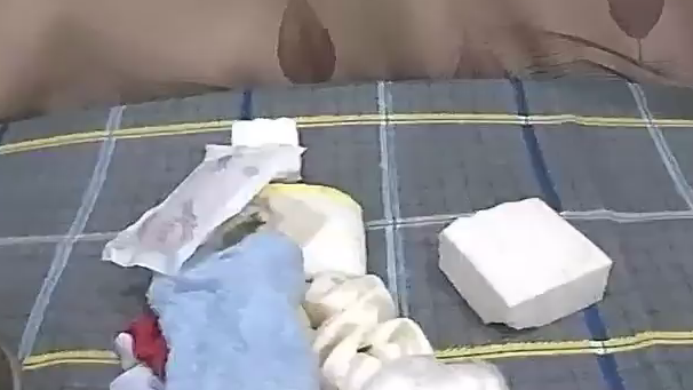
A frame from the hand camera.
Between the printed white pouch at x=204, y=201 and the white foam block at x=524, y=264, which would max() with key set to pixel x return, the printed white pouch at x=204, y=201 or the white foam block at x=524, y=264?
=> the white foam block
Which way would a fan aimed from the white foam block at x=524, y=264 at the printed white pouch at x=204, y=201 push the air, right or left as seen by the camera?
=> left
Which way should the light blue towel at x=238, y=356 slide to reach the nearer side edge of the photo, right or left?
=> left
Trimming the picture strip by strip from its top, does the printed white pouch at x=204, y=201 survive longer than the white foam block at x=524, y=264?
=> no
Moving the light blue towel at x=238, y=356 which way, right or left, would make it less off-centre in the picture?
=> right
